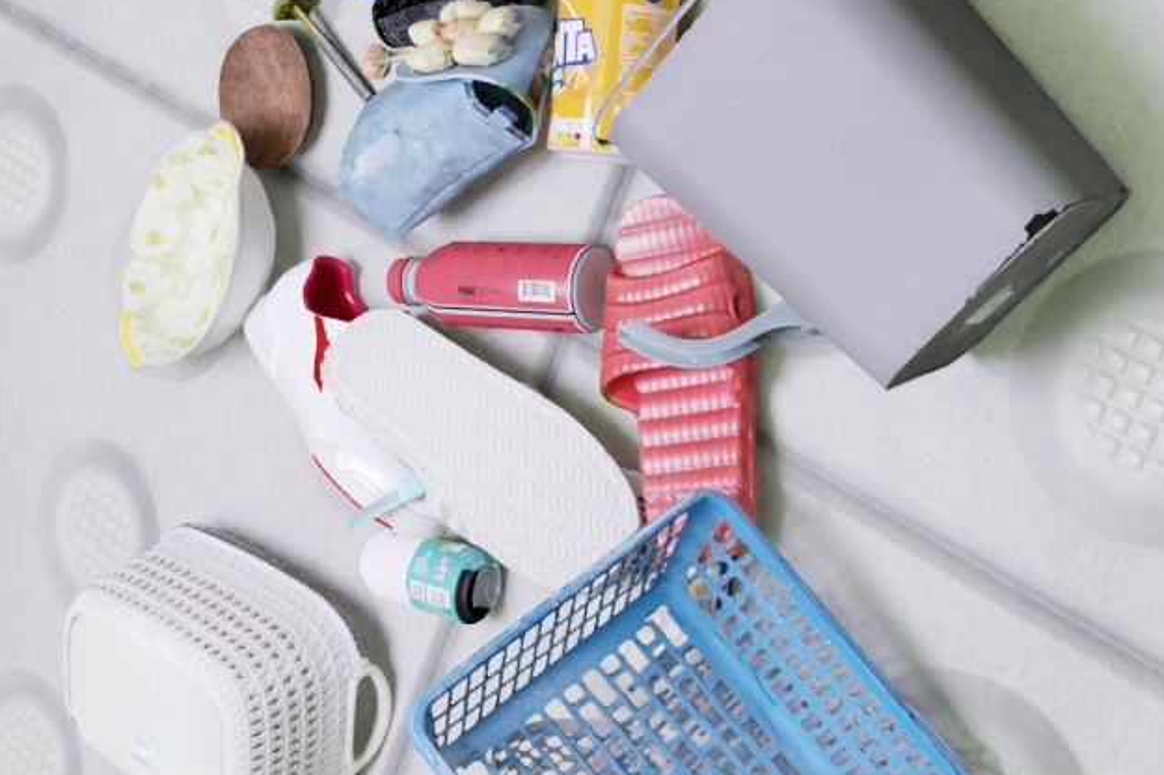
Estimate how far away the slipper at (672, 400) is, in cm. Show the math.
Edge pixels: (651, 195), (661, 515)
Physical size across the line of sight ≈ 20.7 cm
Size in pixels = √((661 − 651)² + (515 − 195)²) = 320 px
Focal length ≈ 1710 px
Distance = focal length × physical size / size in pixels = 1710 × 20.7 / 320 = 110.6 cm
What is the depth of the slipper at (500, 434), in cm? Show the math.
Edge pixels: (344, 325), (605, 557)
Physical size across the line of sight ≈ 23.9 cm
Size in pixels = √((605 − 344)² + (557 − 325)²) = 349 px
Distance = focal length × physical size / size in pixels = 1710 × 23.9 / 349 = 117.1 cm
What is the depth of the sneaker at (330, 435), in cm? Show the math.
Edge pixels: (303, 260), (397, 534)
Physical size across the line of sight ≈ 21.4 cm
Size in pixels = √((397 − 303)² + (534 − 260)²) = 290 px
Distance = focal length × physical size / size in pixels = 1710 × 21.4 / 290 = 126.2 cm
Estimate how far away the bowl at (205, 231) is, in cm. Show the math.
Edge pixels: (220, 122), (169, 365)
Physical size across the line of sight ≈ 19.8 cm
Size in pixels = √((220 − 169)² + (365 − 122)²) = 248 px
Distance = focal length × physical size / size in pixels = 1710 × 19.8 / 248 = 136.5 cm
